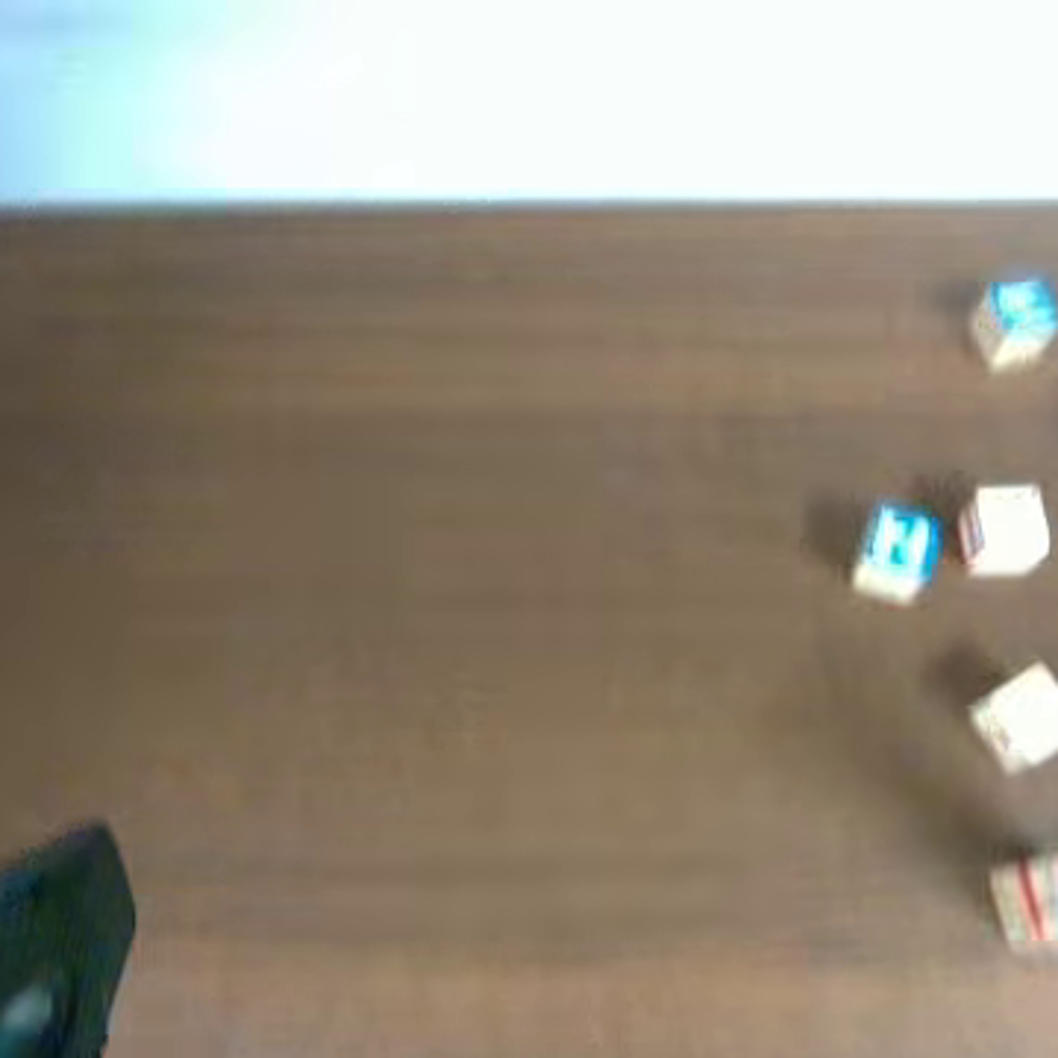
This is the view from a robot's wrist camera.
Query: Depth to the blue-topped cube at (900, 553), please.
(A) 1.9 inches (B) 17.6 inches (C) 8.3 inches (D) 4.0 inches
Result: (B) 17.6 inches
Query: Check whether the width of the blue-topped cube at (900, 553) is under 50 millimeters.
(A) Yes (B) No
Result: (A) Yes
